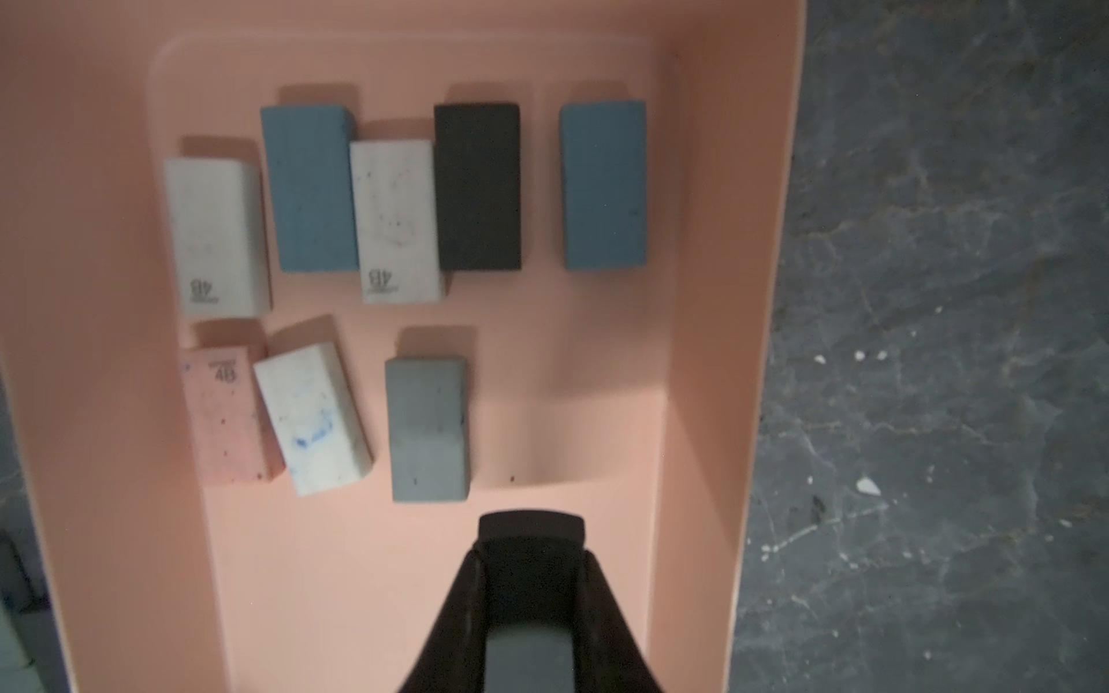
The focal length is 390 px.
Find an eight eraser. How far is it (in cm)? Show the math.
Location: (312, 193)
Edge pixels: (270, 189), (351, 187)
Apparent span = √((351 − 270)² + (189 − 187)²) = 81 px
Actual span ≈ 2.4 cm
Depth = focal length × actual span / apparent span = 390 × 2.4 / 81 = 11.6 cm
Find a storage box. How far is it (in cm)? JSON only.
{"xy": [360, 570], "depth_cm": 14.9}
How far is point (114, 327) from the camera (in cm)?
11.4
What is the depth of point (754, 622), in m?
0.154
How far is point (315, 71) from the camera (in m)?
0.120
